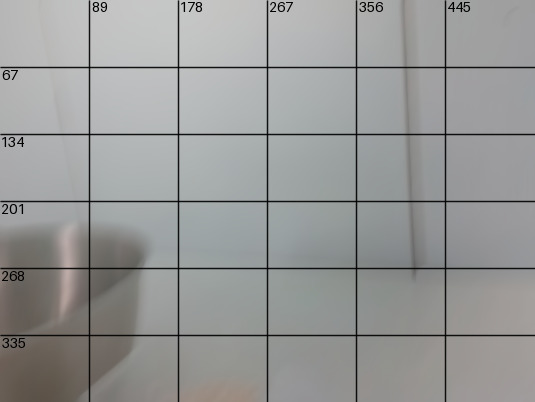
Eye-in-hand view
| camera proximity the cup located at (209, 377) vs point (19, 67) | cup located at (209, 377) |
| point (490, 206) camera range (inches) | 16.3 |
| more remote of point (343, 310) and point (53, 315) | point (343, 310) |
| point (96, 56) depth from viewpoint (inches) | 21.8 |
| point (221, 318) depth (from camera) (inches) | 16.4 |
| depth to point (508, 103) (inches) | 15.3 |
